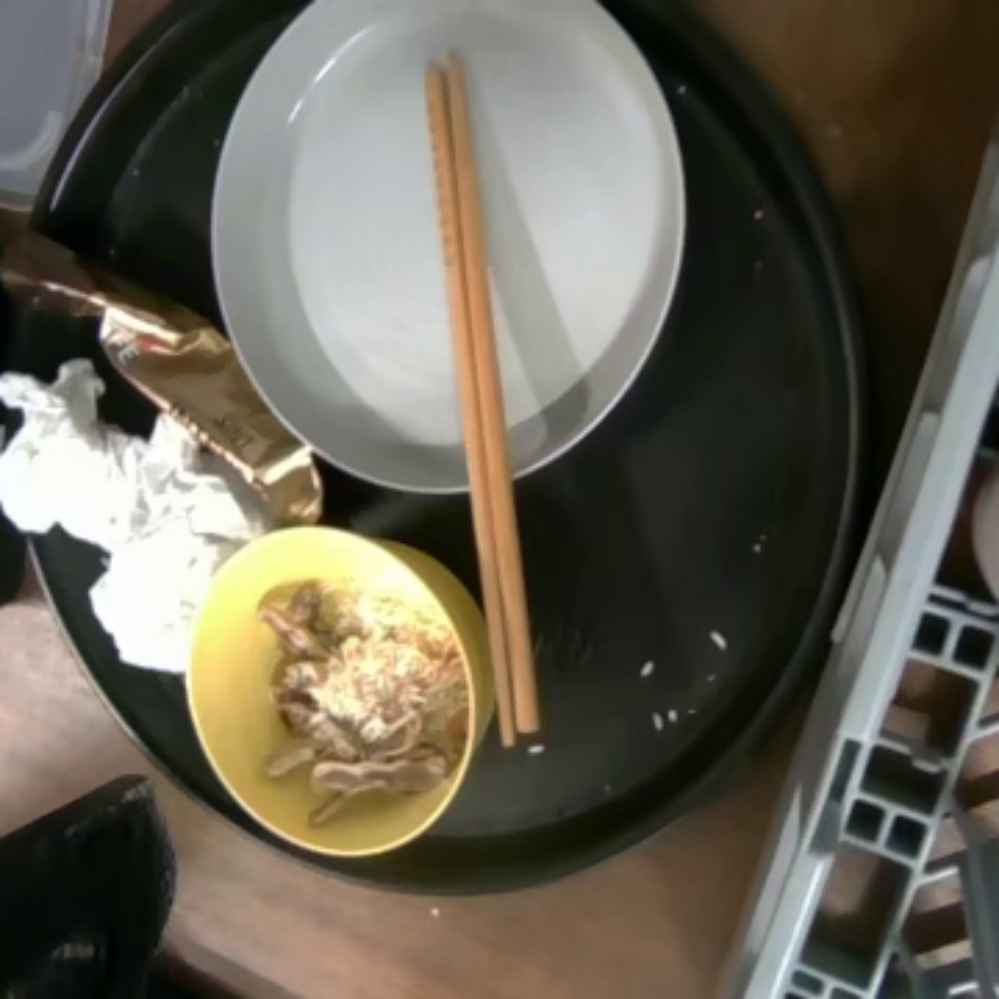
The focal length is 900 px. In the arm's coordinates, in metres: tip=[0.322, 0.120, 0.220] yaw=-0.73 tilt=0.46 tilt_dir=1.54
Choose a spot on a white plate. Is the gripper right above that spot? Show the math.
White plate: pixel (328, 237)
Where the gripper would land: (796, 551)
Gap right in the picture ≈ -0.181 m
Gap up in the picture ≈ 0.114 m
Picture right, in the arm's axes = (cos(yaw), sin(yaw)) = (cos(-0.73), sin(-0.73)) = (0.745, -0.667)
Picture up, in the arm's axes = (-sin(yaw), cos(yaw)) = (0.667, 0.745)
Move = gap right × picture right + gap up × picture up = -0.181 × (0.745, -0.667) + 0.114 × (0.667, 0.745) = (-0.059, 0.206) m
New position = tip + move = (0.322, 0.120) + (-0.059, 0.206) = (0.263, 0.326) m
Distance to move = √((-0.059)² + 0.206²) = 0.214 m
Lined up (within 0.02 m)? 0.214 ≥ 0.02, so no
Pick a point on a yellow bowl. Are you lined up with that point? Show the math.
Yellow bowl: pixel (309, 553)
Where the gripper would land: (796, 551)
Gap right in the picture ≈ -0.178 m
Gap up in the picture ≈ -0.008 m
Picture right, in the arm's axes = (cos(yaw), sin(yaw)) = (cos(-0.73), sin(-0.73)) = (0.745, -0.667)
Picture up, in the arm's axes = (-sin(yaw), cos(yaw)) = (0.667, 0.745)
Move = gap right × picture right + gap up × picture up = -0.178 × (0.745, -0.667) + (-0.008) × (0.667, 0.745) = (-0.138, 0.113) m
New position = tip + move = (0.322, 0.120) + (-0.138, 0.113) = (0.184, 0.233) m
Distance to move = √((-0.138)² + 0.113²) = 0.178 m
Lined up (within 0.02 m)? 0.178 ≥ 0.02, so no
